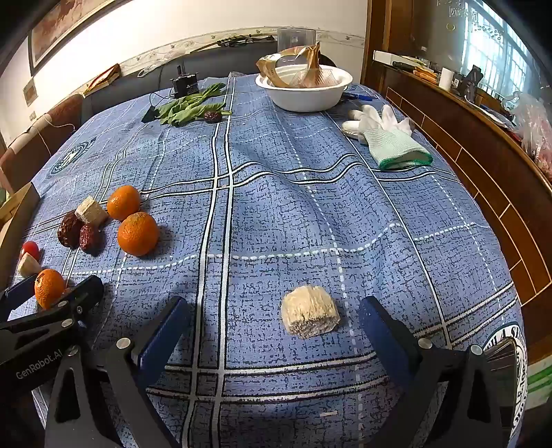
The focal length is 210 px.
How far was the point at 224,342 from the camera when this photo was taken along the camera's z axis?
101mm

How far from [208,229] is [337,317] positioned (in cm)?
10.3

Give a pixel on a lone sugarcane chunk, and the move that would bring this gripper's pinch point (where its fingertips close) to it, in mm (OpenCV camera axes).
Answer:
(309, 315), offset (15, -3, -42)

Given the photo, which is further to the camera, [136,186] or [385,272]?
[136,186]

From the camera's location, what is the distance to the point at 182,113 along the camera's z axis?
270mm

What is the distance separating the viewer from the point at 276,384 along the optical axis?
0.085m

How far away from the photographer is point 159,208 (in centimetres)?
16.2

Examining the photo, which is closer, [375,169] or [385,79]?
[375,169]

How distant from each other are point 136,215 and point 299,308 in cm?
12.3

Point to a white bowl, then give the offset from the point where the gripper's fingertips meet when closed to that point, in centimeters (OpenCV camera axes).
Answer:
[304, 91], offset (4.0, -22.8, 9.8)

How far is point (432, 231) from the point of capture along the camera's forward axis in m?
0.138

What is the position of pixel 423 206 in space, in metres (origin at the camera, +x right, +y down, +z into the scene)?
(0.136, -0.028, 0.156)

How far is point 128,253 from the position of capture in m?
0.136

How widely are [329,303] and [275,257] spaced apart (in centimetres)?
5.2

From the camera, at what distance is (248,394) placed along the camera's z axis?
0.267 ft

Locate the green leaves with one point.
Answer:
[188,107]

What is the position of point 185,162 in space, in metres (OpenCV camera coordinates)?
(-0.093, -0.081, 0.204)

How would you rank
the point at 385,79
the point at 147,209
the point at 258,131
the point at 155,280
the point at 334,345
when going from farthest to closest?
the point at 385,79, the point at 258,131, the point at 147,209, the point at 155,280, the point at 334,345

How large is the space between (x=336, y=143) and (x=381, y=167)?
5.3 centimetres

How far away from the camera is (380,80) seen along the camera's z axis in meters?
0.751
